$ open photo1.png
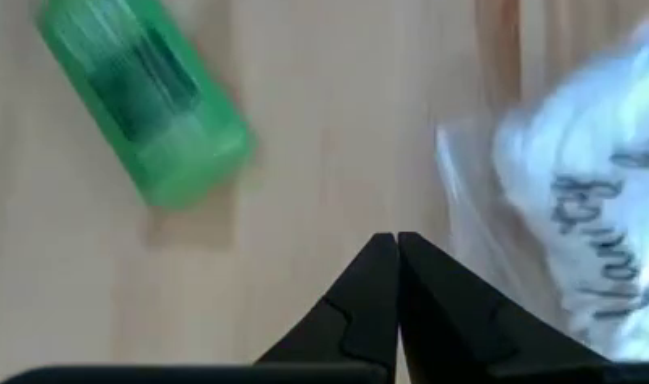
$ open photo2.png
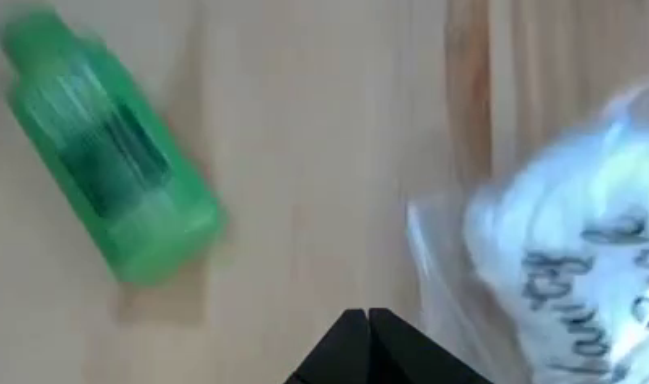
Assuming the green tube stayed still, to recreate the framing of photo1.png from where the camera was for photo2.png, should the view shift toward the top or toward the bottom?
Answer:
Toward the bottom
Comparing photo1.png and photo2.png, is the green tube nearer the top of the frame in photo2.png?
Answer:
No
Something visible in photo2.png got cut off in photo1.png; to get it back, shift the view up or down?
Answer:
Up
